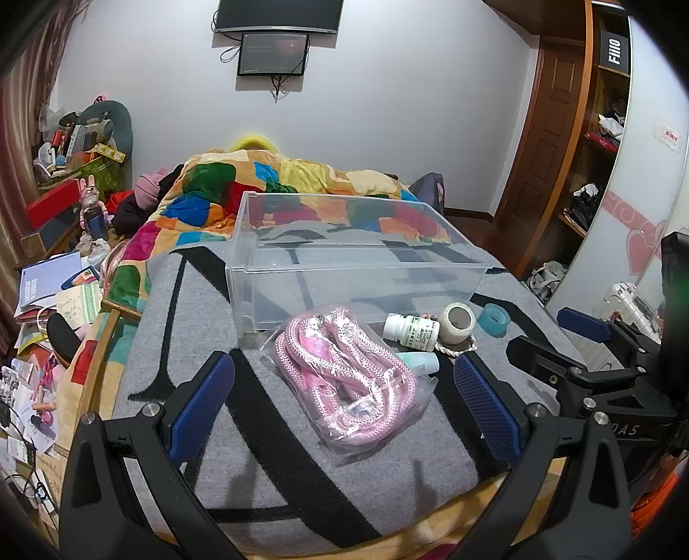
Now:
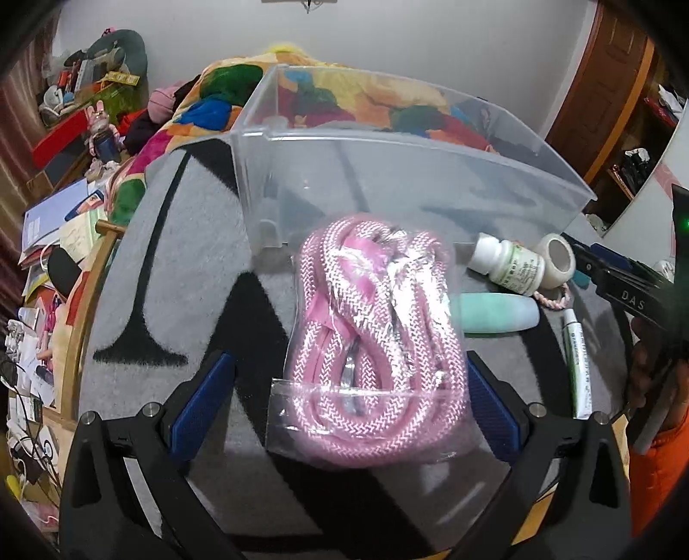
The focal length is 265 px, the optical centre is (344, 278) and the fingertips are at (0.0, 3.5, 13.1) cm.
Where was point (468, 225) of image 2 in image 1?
[388, 307]
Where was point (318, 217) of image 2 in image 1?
[279, 312]
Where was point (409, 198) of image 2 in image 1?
[343, 295]
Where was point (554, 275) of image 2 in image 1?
[454, 333]
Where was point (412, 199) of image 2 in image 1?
[345, 295]
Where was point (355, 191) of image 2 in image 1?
[305, 294]
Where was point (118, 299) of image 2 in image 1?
[146, 361]
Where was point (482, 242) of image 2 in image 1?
[389, 320]
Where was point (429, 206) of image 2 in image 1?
[358, 298]
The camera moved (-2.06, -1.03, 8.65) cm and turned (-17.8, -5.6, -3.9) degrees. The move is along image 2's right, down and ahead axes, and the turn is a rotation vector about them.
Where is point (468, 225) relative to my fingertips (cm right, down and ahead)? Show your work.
Same point in image 1: (388, 307)
Lens distortion: too large to triangulate
Depth ≈ 15.7 cm
Right of the camera ≈ 8.1 cm
Down from the camera ≈ -3.4 cm
From the fingertips = (right, down, depth) − fingertips = (8.1, -3.4, 15.7) − (0.0, 3.5, 13.1) = (8.1, -6.9, 2.6) cm
Would the fingertips close on that exact spot? no
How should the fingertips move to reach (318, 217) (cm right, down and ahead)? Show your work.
Same point in image 1: (279, 312)
Lens distortion: too large to triangulate
Depth ≈ 13.8 cm
Right of the camera = (x − centre x) × depth / focal length = (318 − 344) × 13.8 / 265 = -1.4 cm
Down from the camera = (y − centre y) × depth / focal length = (217 − 278) × 13.8 / 265 = -3.2 cm
From the fingertips = (right, down, depth) − fingertips = (-1.4, -3.2, 13.8) − (0.0, 3.5, 13.1) = (-1.4, -6.7, 0.7) cm
Would the fingertips close on that exact spot? no
